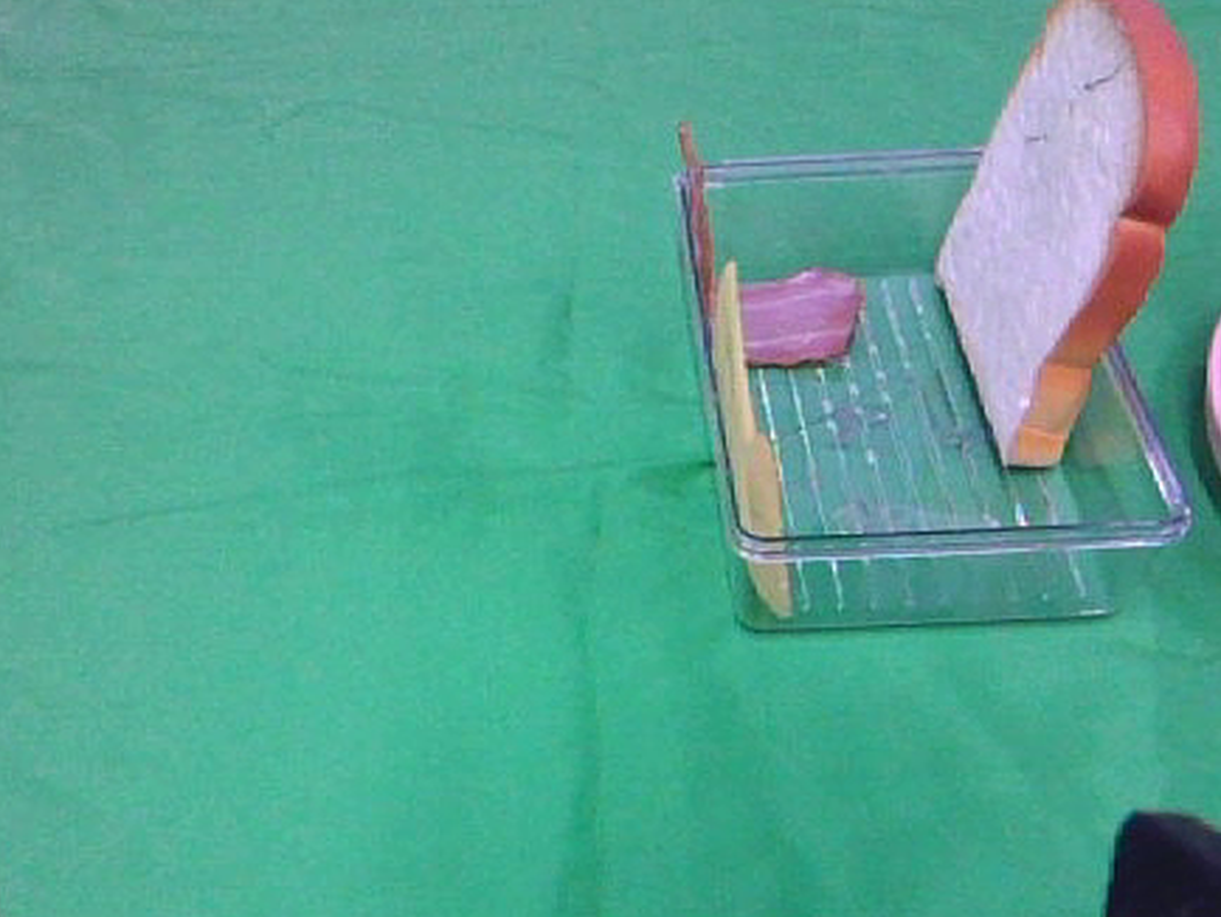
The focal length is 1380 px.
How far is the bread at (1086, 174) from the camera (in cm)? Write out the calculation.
Actual span ≈ 13.4 cm
Edge pixels: (984, 406), (1159, 9)
Span in the image = √((1159 − 984)² + (406 − 9)²) = 434 px
Distance = focal length × actual span / span in the image = 1380 × 13.4 / 434 = 42.6 cm
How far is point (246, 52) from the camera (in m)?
0.67
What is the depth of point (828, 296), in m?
0.53
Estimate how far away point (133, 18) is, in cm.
68.6
